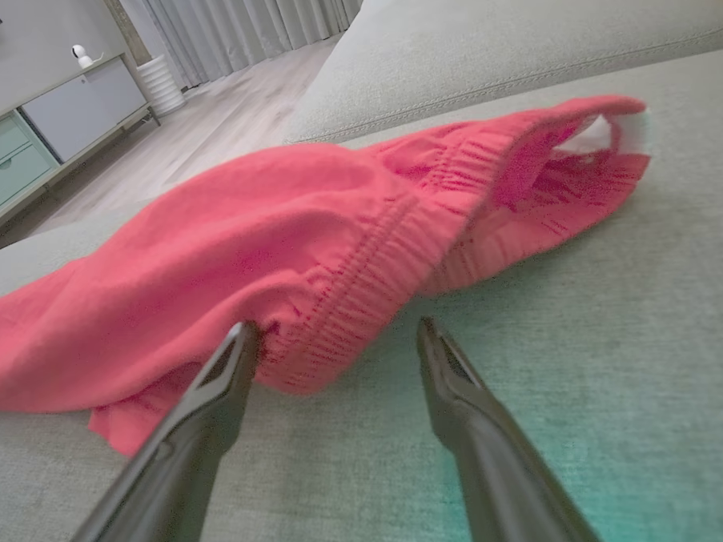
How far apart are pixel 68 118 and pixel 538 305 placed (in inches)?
106.48

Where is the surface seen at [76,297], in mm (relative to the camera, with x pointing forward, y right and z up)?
(141, -108, -10)

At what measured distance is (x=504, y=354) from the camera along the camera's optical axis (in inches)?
4.96

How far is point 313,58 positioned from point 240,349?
3159mm

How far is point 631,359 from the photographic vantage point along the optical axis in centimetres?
11.4

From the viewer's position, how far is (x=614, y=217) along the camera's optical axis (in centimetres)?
15.9

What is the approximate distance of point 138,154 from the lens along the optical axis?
235.1cm

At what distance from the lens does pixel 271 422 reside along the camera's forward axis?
0.429 feet

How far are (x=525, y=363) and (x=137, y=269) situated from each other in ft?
0.435

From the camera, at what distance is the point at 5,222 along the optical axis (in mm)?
1842

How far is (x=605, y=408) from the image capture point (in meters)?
0.106

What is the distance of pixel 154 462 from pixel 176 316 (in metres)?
0.074

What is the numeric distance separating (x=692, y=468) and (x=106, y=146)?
11.170 ft

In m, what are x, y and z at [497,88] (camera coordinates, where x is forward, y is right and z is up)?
(0.448, 0.146, 0.196)

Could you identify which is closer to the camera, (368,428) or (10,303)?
(368,428)

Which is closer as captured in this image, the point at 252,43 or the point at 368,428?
the point at 368,428

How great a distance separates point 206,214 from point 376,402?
91mm

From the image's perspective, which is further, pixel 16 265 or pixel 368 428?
pixel 16 265

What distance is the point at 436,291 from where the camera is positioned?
135 mm

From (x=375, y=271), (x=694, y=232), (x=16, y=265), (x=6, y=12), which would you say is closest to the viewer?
(x=375, y=271)

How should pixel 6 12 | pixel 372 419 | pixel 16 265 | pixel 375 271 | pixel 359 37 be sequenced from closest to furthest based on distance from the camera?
1. pixel 375 271
2. pixel 372 419
3. pixel 16 265
4. pixel 359 37
5. pixel 6 12

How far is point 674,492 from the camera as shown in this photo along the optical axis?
8.9cm

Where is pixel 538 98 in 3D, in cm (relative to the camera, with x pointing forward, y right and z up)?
(28.0, 11.8, 11.6)
